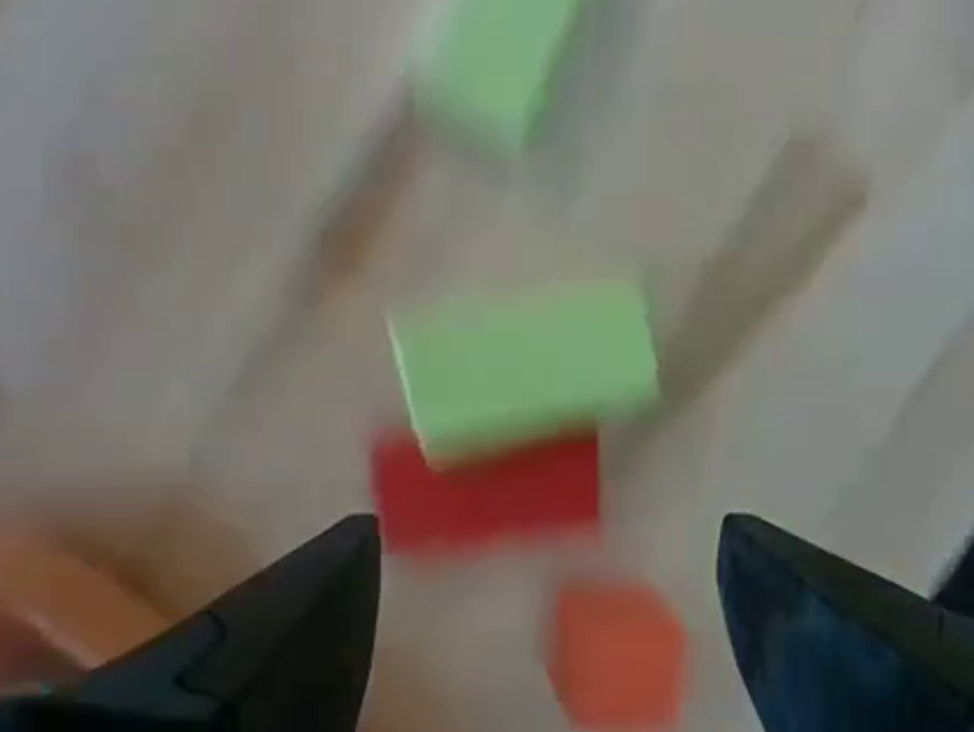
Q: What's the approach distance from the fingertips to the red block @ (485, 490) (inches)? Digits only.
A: 3.3
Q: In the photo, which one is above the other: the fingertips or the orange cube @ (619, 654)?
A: the fingertips
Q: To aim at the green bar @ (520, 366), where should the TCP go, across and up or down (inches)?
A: left: 0.1, then up: 0.3
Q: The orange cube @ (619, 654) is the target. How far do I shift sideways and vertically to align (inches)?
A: right: 1.0, then down: 2.8
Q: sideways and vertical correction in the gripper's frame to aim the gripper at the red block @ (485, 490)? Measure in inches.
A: left: 0.4, then down: 1.2
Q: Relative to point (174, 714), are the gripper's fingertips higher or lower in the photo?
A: higher
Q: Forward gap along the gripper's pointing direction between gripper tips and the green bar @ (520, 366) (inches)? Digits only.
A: 2.9
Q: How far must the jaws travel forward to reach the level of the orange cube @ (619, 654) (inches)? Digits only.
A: 2.7
